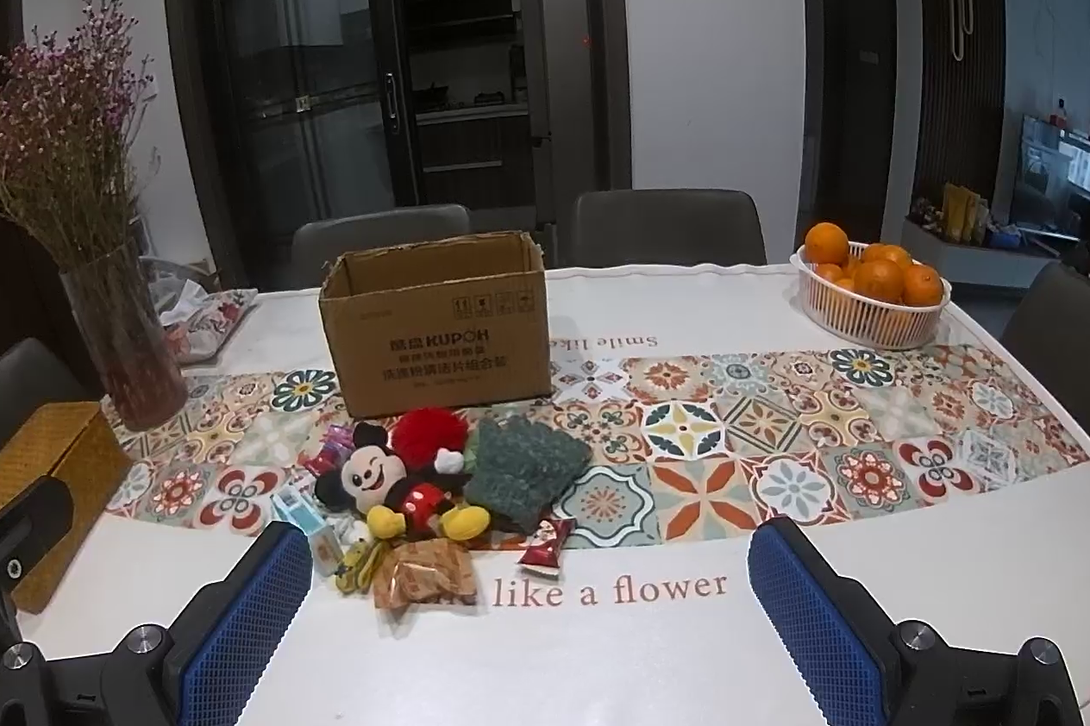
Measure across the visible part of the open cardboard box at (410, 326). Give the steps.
True size ≈ 23.5 cm
Edges: (325, 337), (548, 310)
Size in the image = √((548 − 325)² + (337 − 310)²) = 225 px
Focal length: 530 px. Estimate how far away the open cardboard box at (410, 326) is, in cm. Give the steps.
Distance from the camera = focal length × true size / size in the image = 530 × 23.5 / 225 = 55.4 cm
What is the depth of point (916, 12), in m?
1.727
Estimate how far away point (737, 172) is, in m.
1.577
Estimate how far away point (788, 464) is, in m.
0.480
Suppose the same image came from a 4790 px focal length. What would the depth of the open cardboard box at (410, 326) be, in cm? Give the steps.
Distance from the camera = focal length × true size / size in the image = 4790 × 23.5 / 225 = 500.3 cm
